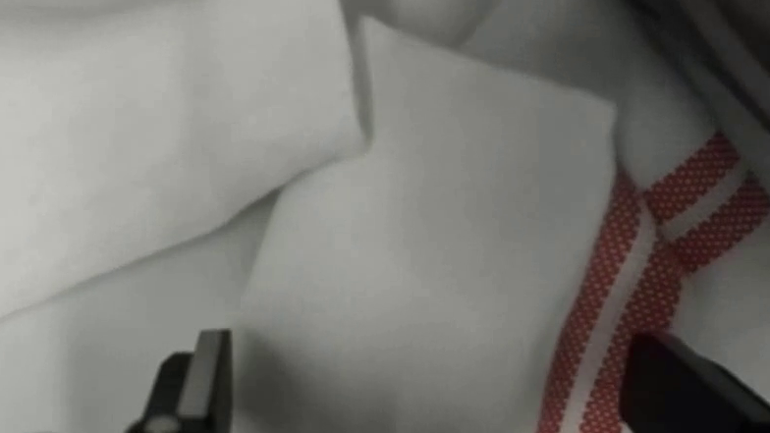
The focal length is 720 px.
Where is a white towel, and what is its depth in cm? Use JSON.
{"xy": [425, 254], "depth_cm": 14.3}
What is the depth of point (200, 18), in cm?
14.0
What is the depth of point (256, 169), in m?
0.152
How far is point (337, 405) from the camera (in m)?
0.154
